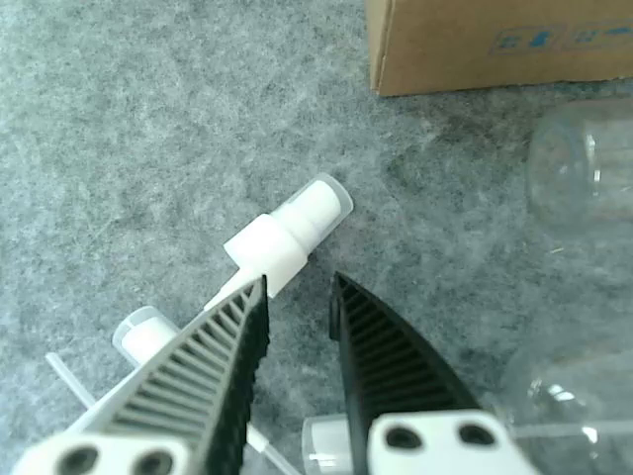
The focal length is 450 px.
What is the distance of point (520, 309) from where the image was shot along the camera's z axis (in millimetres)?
136

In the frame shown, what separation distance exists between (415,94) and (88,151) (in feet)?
0.393

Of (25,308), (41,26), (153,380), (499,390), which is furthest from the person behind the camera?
(41,26)

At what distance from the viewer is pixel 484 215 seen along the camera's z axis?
0.143 m

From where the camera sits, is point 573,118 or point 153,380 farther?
point 573,118

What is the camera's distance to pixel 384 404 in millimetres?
82

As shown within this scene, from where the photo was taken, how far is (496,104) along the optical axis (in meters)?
0.150

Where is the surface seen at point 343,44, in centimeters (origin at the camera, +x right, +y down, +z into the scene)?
(1.0, -7.1, 16.1)

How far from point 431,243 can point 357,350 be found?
0.191 ft

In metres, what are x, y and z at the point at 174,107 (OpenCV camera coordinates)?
(-0.052, -0.049, 0.164)

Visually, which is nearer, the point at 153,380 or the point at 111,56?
the point at 153,380

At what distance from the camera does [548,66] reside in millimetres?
139

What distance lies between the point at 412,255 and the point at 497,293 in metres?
0.028

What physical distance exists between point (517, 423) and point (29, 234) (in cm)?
17.3

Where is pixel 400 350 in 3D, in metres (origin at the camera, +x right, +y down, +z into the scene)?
(0.018, 0.024, 0.097)

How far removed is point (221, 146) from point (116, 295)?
0.205ft

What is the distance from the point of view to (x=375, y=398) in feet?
0.274

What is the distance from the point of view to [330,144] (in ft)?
0.505

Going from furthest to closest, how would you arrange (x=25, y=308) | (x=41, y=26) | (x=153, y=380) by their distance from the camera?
(x=41, y=26), (x=25, y=308), (x=153, y=380)

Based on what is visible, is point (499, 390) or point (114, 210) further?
point (114, 210)

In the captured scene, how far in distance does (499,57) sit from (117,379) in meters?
0.157

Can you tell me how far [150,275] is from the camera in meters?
0.152

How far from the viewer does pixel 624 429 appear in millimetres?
127
